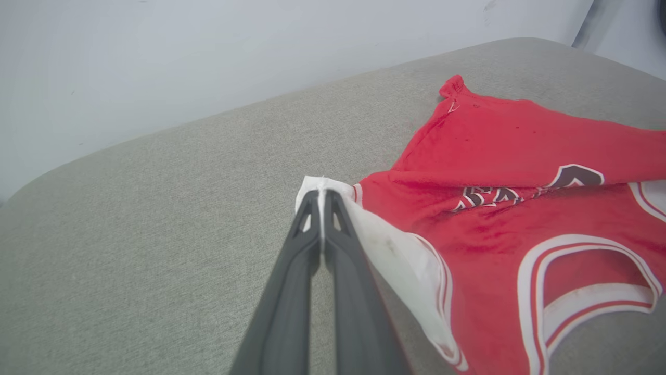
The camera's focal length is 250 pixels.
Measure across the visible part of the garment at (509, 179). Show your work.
Physical span ~ 30.7 cm
Edge pixels: (446, 82), (598, 314)
Apparent span = sqrt((598 - 446)**2 + (314 - 82)**2) = 277 px
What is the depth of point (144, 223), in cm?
26.5
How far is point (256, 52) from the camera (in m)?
0.563
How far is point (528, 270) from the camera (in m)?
0.193
